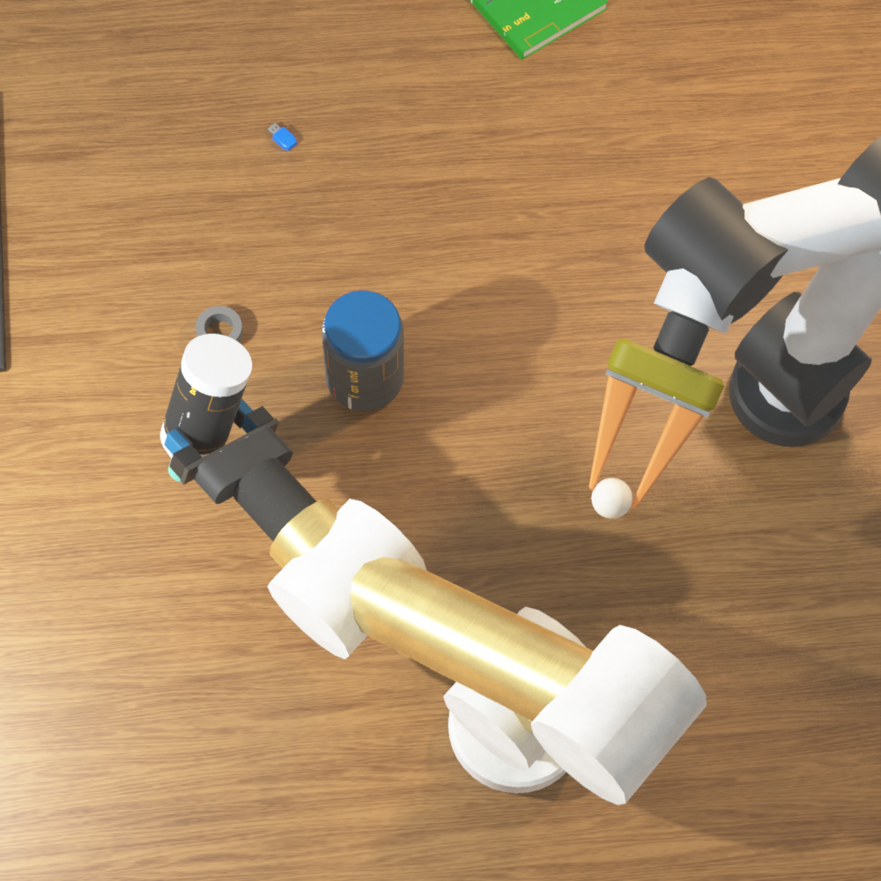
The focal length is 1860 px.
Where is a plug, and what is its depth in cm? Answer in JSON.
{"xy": [283, 136], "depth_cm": 216.9}
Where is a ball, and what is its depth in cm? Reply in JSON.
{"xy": [611, 498], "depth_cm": 179.6}
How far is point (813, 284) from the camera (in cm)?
187.7
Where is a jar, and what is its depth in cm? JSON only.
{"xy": [363, 350], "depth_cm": 192.3}
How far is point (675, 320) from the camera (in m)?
1.785
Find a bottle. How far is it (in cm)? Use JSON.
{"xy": [207, 392], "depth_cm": 179.2}
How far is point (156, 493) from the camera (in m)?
1.997
